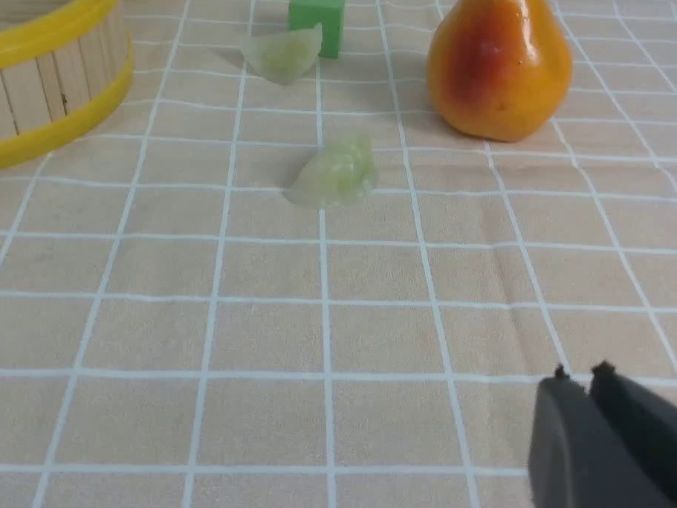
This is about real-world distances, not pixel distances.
d(pixel (536, 366), pixel (639, 172))	170 mm
d(pixel (94, 111), pixel (157, 264))	124 mm
d(pixel (480, 29), pixel (606, 295))	154 mm
distance from camera to pixel (606, 295)	312 mm
distance camera to pixel (536, 366)	277 mm
more distant: pixel (639, 172) or pixel (157, 264)	pixel (639, 172)
pixel (480, 29)/pixel (301, 487) closer to camera	pixel (301, 487)
